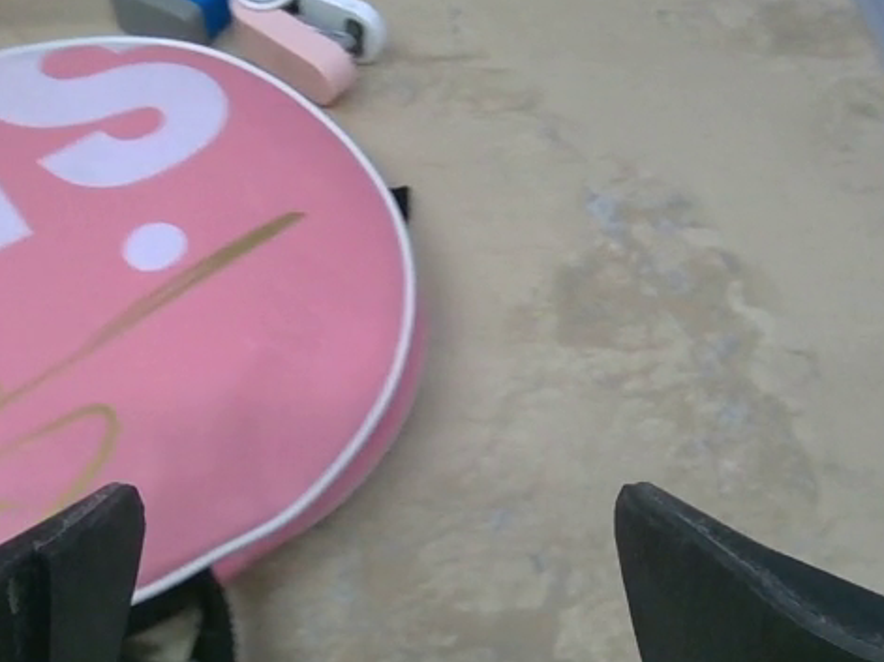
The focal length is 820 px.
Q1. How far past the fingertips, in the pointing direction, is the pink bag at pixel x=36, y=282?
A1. About 0.114 meters, forward only.

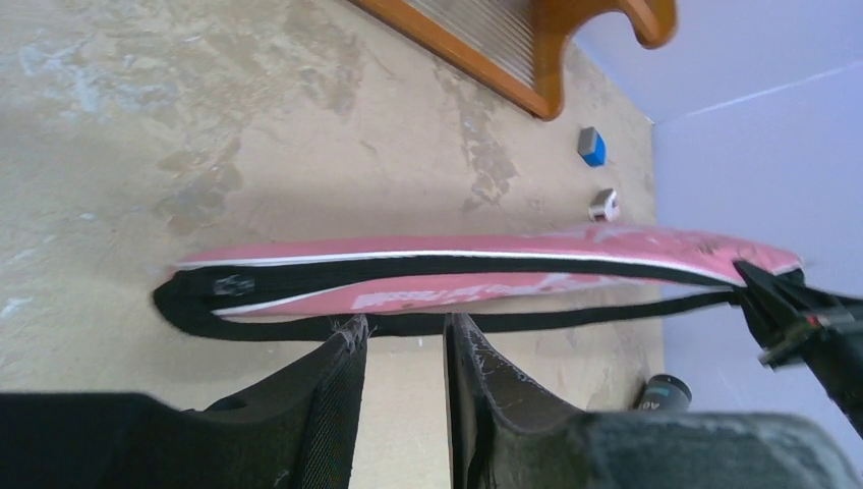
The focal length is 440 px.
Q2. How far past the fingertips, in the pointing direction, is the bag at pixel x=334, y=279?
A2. About 0.075 meters, forward only.

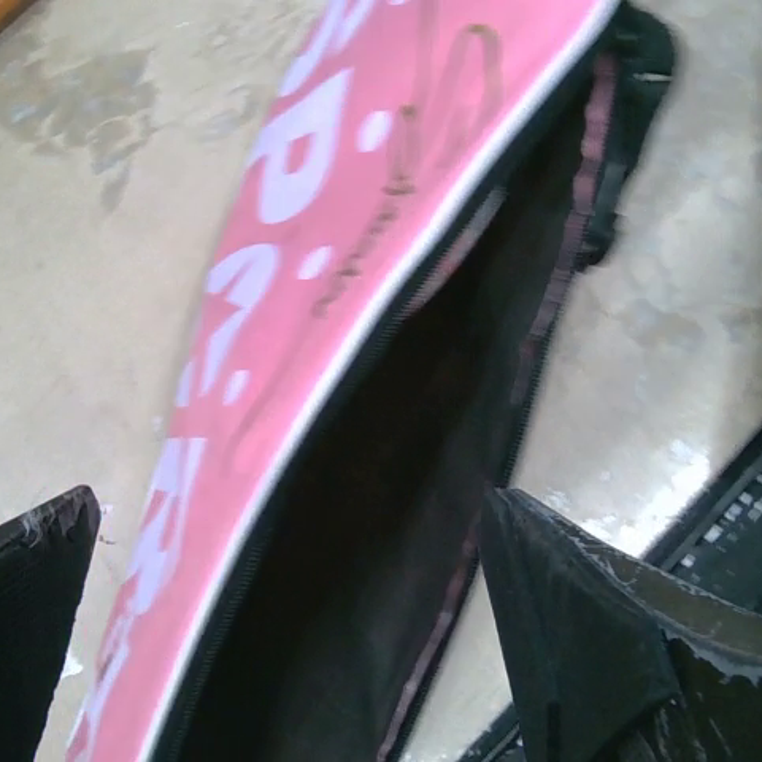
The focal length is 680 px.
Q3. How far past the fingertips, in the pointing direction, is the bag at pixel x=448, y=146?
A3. About 0.134 meters, forward only.

